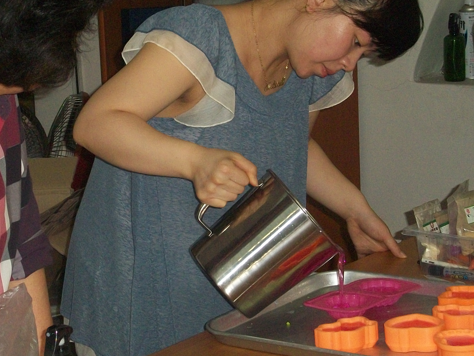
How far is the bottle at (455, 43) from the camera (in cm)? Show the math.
Opposite edges: (454, 13), (454, 81)
Physical span ≈ 18.0 cm
Span in the image = 81 − 13 = 68 px
Focal length ≈ 1440 px
Distance = focal length × physical span / span in the image = 1440 × 18.0 / 68 = 381.2 cm
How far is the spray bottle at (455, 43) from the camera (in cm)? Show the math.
Opposite edges: (454, 13), (454, 81)
Physical span ≈ 18.1 cm
Span in the image = 81 − 13 = 68 px
Distance = focal length × physical span / span in the image = 1440 × 18.1 / 68 = 383.3 cm
